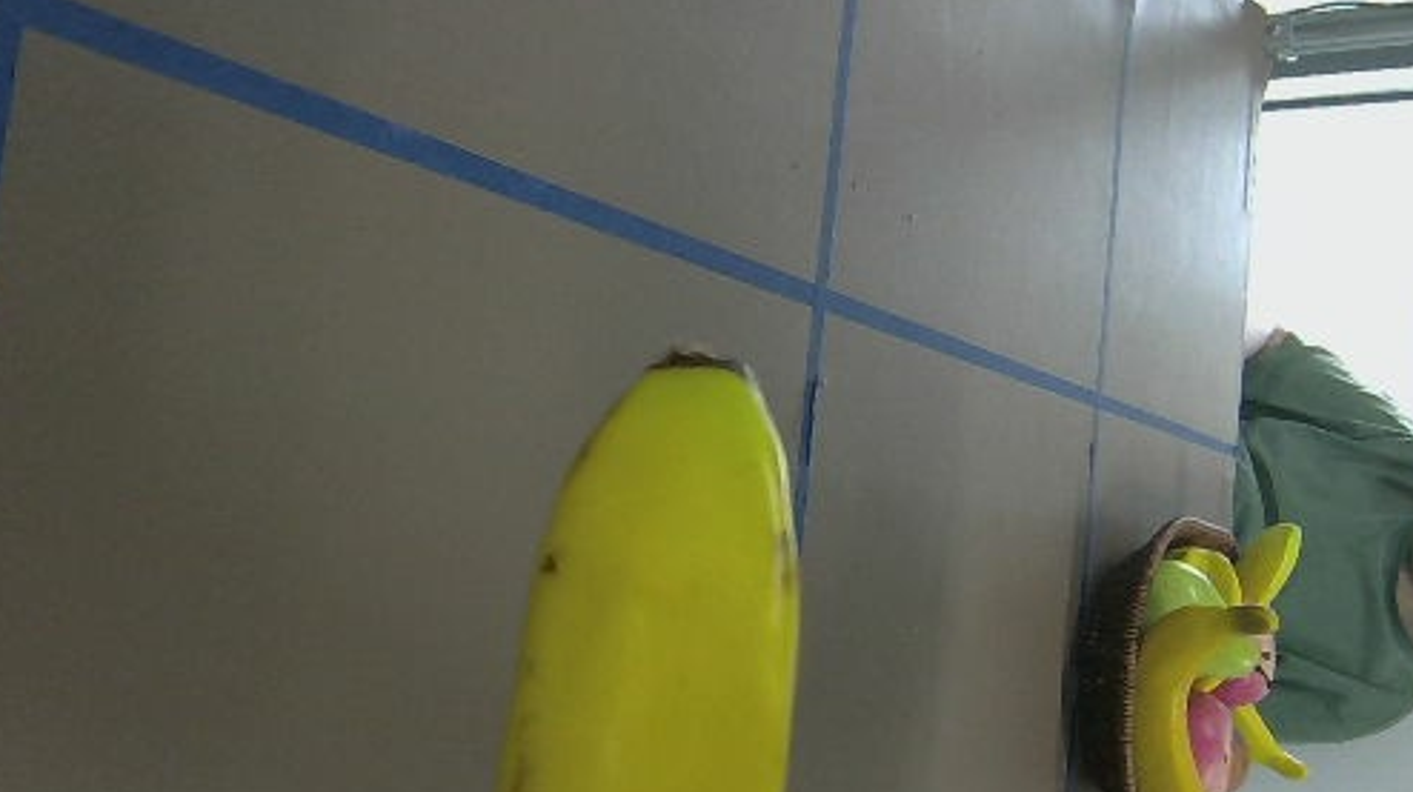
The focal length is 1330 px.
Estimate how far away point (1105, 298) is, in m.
0.893
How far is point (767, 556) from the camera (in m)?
0.160
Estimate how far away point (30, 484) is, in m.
0.310
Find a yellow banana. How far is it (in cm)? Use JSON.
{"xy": [647, 750], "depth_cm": 14.7}
